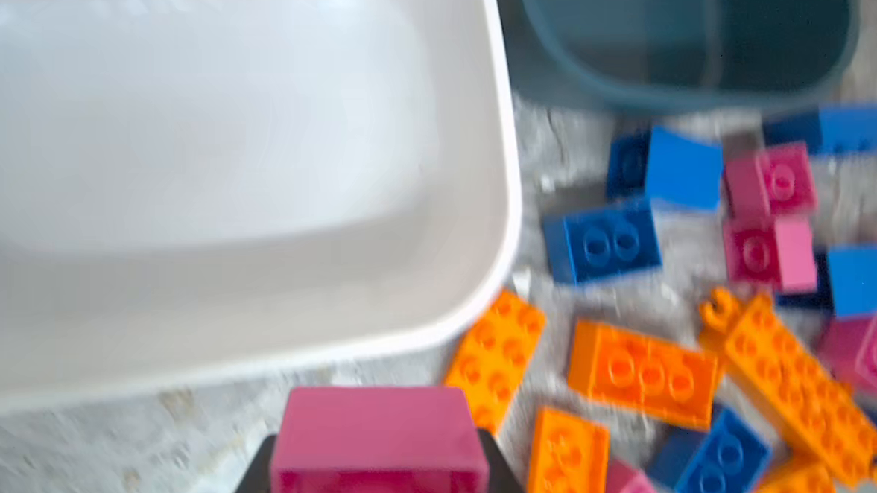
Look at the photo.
**Question:** If the camera were level and pointing due north, would the studded orange brick at (808, 406) be toward the east or west?
**Answer:** east

**Question:** With +z pointing forward from the camera, does the studded orange brick at (808, 406) have the greater z coordinate compared with the pink brick at (376, 465)?
**Answer:** yes

**Question:** Shove the studded orange brick at (808, 406) away from the pink brick at (376, 465): does it go right or left in this picture?
**Answer:** right

**Question:** If two balls were rolled at equal speed straight from the camera, one to the pink brick at (376, 465) and one to the studded orange brick at (808, 406), which object would be hit later, the pink brick at (376, 465) or the studded orange brick at (808, 406)?
**Answer:** the studded orange brick

